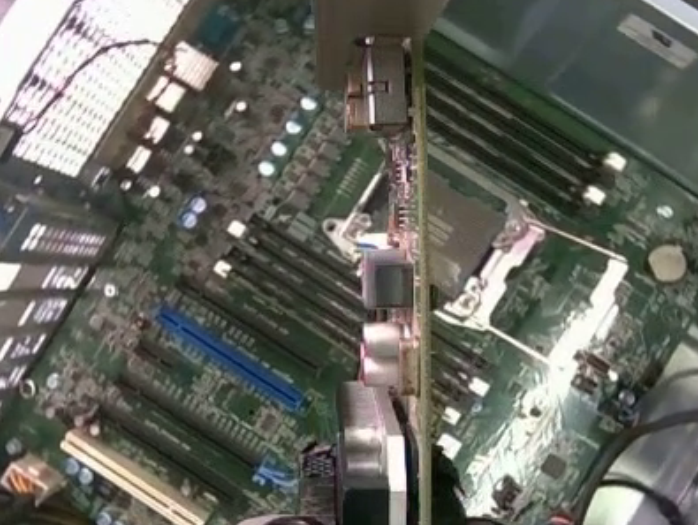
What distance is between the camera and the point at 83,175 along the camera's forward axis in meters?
0.342

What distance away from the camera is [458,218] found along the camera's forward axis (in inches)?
14.60

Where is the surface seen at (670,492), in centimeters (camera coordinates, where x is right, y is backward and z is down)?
(17.6, -37.8, 12.6)

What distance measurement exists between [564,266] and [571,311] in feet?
0.081

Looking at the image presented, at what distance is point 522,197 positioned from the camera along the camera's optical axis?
37.1 cm

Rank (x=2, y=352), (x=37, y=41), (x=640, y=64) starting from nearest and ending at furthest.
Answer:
1. (x=37, y=41)
2. (x=640, y=64)
3. (x=2, y=352)

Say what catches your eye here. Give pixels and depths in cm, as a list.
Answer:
- gpu (386, 456): 12.1 cm
- motherboard (220, 260): 35.6 cm

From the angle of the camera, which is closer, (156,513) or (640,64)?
(640,64)

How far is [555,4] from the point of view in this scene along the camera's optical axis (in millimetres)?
273

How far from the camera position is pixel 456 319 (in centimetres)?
36.9

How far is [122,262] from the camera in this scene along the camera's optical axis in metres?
0.376

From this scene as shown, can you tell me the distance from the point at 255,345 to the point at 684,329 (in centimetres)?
22.9

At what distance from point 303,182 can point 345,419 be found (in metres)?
0.248

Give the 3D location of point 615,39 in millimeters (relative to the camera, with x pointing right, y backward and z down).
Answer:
(105, -275, -88)

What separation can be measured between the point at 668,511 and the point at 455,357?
0.146 m

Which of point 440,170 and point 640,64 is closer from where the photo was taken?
point 640,64

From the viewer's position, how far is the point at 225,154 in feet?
1.227

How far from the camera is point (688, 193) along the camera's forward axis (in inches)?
14.64
